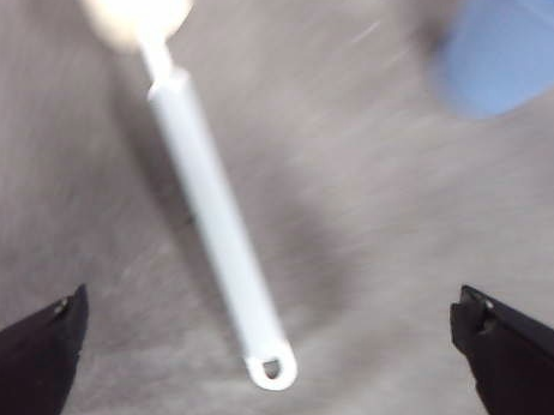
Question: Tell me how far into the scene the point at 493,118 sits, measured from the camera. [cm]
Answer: 34.7 cm or so.

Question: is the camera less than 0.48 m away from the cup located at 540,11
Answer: Yes

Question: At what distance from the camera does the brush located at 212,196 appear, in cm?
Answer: 28.4 cm or so.

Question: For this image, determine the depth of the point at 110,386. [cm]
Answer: I'd estimate 25.3 cm.

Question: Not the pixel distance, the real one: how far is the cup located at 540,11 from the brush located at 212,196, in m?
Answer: That's roughly 0.179 m.

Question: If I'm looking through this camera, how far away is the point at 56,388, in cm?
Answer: Around 11.4 cm.

